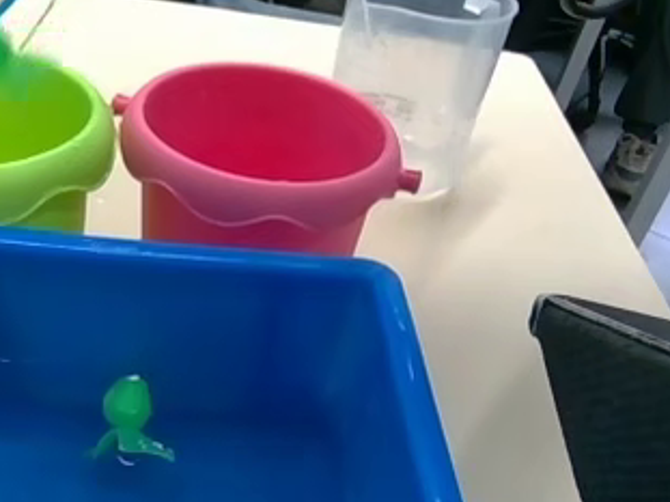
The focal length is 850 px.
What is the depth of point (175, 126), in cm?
34.7
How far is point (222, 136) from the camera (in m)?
0.370
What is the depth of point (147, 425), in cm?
29.5
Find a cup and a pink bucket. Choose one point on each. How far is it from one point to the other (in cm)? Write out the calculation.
Cup: at (423, 31), depth ≈ 40.6 cm
Pink bucket: at (227, 182), depth ≈ 28.2 cm
Gap in the image plane ≈ 12.8 cm
Depth gap = 40.6 - 28.2 = 12.4 cm
Total distance = √(gap in the image plane² + depth gap²) = √(12.8² + 12.4²) = 17.8 cm
